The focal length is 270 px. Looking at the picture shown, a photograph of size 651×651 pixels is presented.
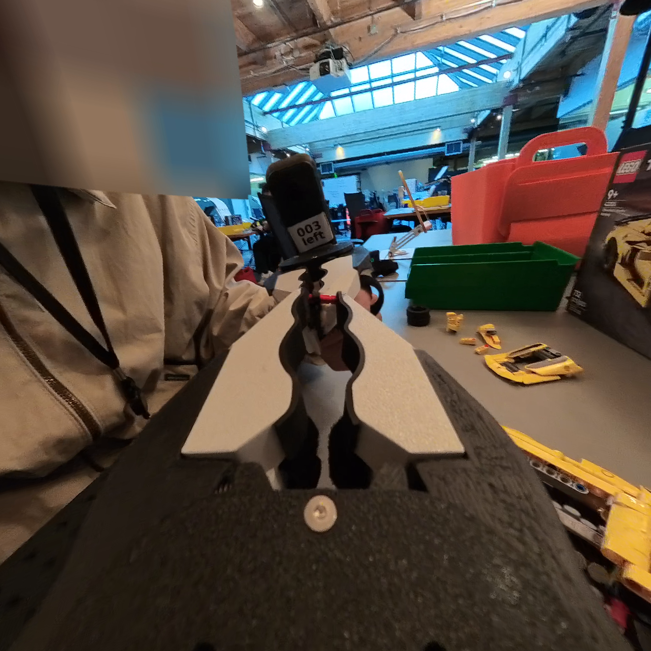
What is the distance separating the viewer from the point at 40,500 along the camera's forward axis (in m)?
0.254

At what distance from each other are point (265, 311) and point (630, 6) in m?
3.214

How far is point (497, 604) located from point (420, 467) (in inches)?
0.91

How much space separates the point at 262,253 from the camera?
3.438m

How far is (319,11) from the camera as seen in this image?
137.45 inches

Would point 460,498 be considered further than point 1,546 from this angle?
No

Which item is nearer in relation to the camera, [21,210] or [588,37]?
[21,210]

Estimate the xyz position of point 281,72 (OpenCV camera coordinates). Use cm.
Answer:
(-72.6, -415.2, 448.0)

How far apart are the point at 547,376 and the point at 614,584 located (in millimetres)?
265

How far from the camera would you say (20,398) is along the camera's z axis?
23.6 centimetres

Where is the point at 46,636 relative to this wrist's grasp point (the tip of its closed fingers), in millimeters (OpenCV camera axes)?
(-40, 60, -112)

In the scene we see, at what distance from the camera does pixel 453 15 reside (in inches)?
147.54

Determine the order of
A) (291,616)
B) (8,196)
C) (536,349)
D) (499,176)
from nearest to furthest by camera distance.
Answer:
(291,616) < (8,196) < (536,349) < (499,176)

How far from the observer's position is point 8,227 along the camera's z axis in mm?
226

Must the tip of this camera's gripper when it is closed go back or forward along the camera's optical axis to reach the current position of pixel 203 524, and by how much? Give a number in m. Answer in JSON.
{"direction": "back", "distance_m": 0.104}

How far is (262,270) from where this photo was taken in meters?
3.537

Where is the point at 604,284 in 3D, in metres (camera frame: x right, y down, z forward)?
(0.437, -0.064, 0.428)

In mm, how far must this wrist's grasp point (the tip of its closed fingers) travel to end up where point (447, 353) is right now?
347

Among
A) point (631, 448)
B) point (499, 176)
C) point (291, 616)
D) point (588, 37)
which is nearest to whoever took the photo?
point (291, 616)

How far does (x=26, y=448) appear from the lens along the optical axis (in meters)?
0.233

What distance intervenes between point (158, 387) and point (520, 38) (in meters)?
7.907

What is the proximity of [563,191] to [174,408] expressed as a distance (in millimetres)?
857

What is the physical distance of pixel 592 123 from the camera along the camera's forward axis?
3.827 metres

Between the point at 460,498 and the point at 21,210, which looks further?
the point at 21,210

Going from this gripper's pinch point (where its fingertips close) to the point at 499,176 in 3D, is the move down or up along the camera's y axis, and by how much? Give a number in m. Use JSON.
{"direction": "up", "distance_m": 0.340}

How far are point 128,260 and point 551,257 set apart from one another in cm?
73.9

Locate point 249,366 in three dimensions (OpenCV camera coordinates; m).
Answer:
(-0.025, 0.013, 0.089)
